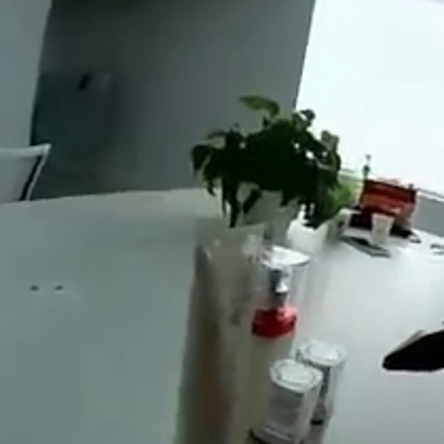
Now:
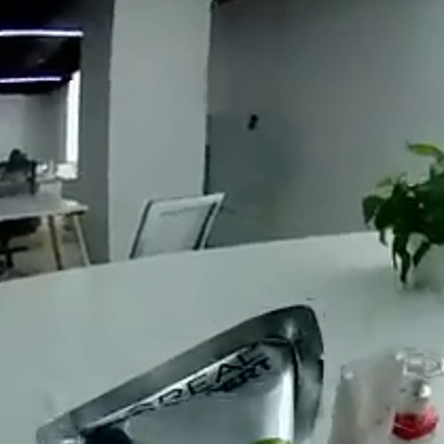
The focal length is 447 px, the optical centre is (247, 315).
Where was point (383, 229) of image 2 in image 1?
[212, 179]
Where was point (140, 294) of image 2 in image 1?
out of view
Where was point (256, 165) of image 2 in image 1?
[84, 127]
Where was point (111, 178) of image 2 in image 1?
out of view
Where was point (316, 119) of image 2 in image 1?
[149, 81]
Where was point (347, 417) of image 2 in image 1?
[210, 295]
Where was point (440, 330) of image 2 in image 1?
hidden
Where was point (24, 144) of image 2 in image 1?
out of view
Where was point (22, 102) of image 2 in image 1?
out of view
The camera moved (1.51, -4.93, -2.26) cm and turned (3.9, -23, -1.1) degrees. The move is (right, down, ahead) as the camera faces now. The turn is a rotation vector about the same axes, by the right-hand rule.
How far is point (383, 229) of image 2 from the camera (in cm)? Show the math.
Same point in image 1: (212, 179)
Lens distortion: too large to triangulate
Depth by eye ≈ 107.6 cm
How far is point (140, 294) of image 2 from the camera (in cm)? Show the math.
Same point in image 1: out of view, so can't triangulate
Depth by eye ≈ 90.5 cm
